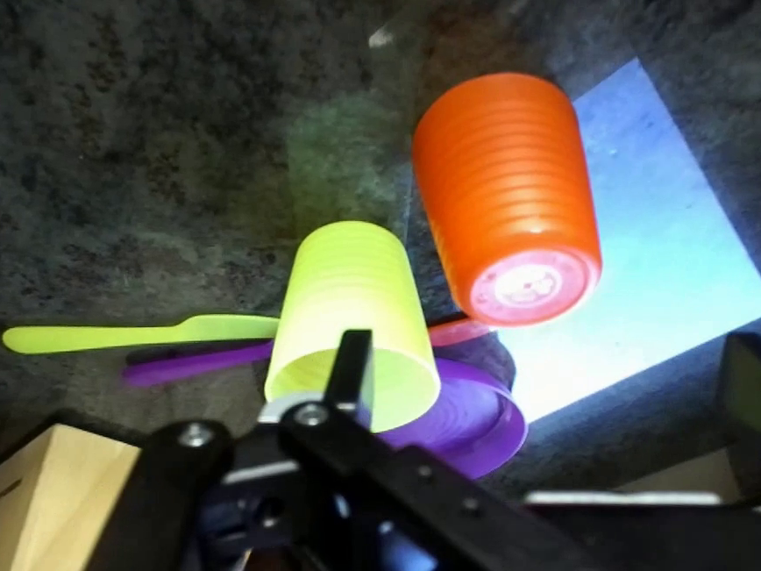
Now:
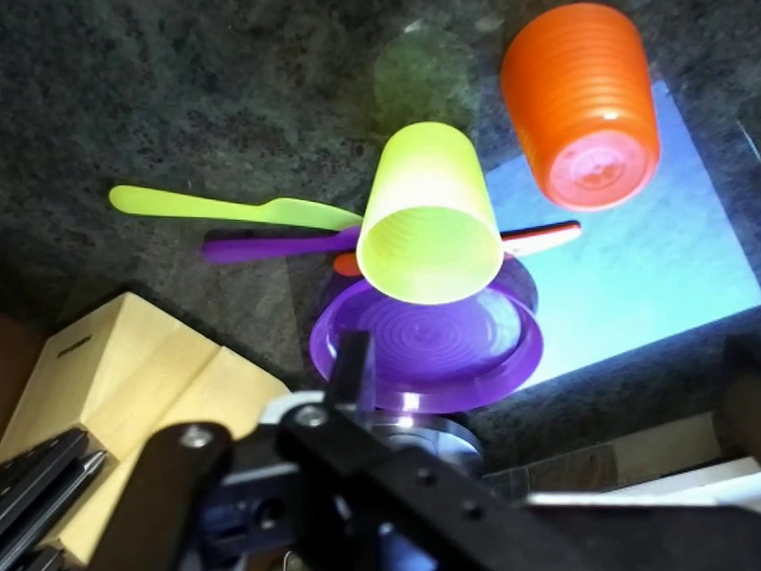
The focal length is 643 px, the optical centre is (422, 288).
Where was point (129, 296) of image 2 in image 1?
[58, 428]
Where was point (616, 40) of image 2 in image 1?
[538, 121]
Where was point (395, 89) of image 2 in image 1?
[294, 192]
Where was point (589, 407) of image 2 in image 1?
[592, 459]
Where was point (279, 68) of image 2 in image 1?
[152, 190]
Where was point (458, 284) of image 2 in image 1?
[404, 407]
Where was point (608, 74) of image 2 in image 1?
[530, 171]
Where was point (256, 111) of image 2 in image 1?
[140, 236]
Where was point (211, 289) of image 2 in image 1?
[148, 407]
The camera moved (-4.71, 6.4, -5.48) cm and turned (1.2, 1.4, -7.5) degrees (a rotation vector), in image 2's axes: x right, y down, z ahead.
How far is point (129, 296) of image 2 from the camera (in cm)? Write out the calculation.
In image 1: (58, 428)
Lens distortion: small
Corrected for the turn = (58, 428) rotated by (-1.2, -1.4, 7.5) degrees = (19, 394)
Parallax in x = 19 - 129 = -110 px
Pixels from centre = 19 - 422 = -403 px
Depth = (focal length · move right - pixels from centre · move ahead) / parallax = (643 · (-4.71) - (-403) · (-5.48)) / (-110) = (-3028.53 - 2208.44) / (-110) = -5236.97 / (-110) = 47.6 cm
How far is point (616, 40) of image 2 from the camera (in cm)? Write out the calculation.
In image 1: (538, 121)
Lens distortion: small
Corrected for the turn = (538, 121) rotated by (-1.2, -1.4, 7.5) degrees = (541, 151)
Parallax in y = 151 - 40 = 111 px
Pixels from centre = 151 - 288 = -137 px
Depth = (focal length · move down - pixels from centre · move ahead) / parallax = (643 · 6.4 - (-137) · (-5.48)) / 111 = (4115.2 - 750.76) / 111 = 3364.44 / 111 = 30.3 cm
